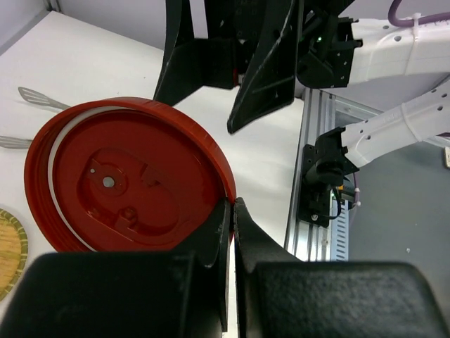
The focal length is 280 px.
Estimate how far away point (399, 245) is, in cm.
59.0
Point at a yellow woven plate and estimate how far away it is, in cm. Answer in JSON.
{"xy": [13, 236], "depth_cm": 42.3}
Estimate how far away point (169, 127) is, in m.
0.14
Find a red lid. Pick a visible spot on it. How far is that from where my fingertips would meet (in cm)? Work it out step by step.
Where the fingertips would meet: pixel (230, 204), depth ≈ 14.9 cm
Red lid: pixel (139, 175), depth ≈ 15.2 cm
Ahead = object depth - fingertip depth = 15.2 - 14.9 = 0.3 cm
Right of the fingertips ≈ -5.0 cm
Down from the fingertips ≈ -1.6 cm
Straight-line distance = √(ahead² + right² + down²) = √(0.3² + (-5.0)² + (-1.6)²) = 5.3 cm
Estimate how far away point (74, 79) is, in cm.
61.3
